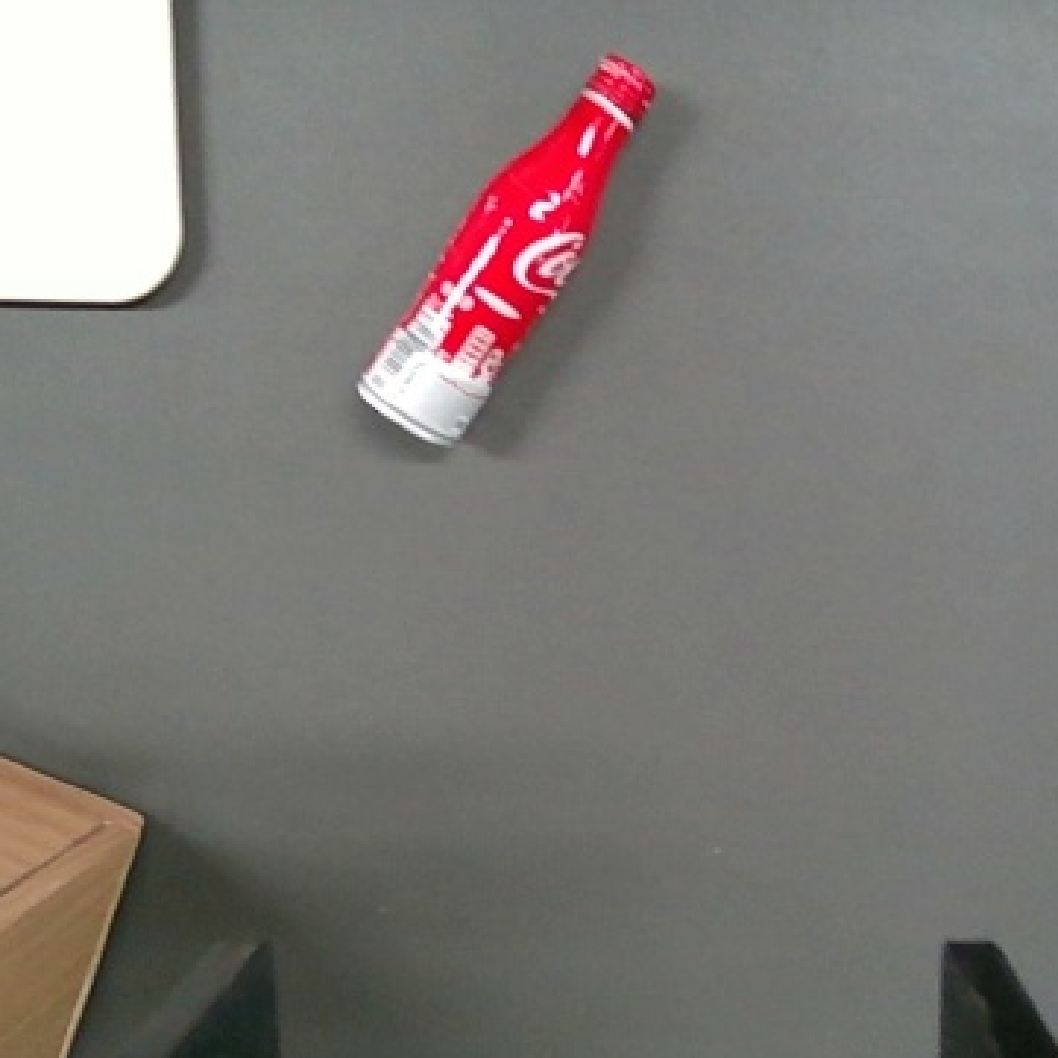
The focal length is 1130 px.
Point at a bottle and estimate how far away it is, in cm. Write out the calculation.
Location: (514, 253)
Endpoints: (400, 423), (636, 69)
Apparent size = √((636 - 400)² + (423 - 69)²) = 425 px
Actual size ≈ 18.8 cm
Depth = focal length × actual size / apparent size = 1130 × 18.8 / 425 = 50.0 cm
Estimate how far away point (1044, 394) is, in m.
0.542
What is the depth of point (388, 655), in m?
0.572
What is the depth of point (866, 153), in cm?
52.7
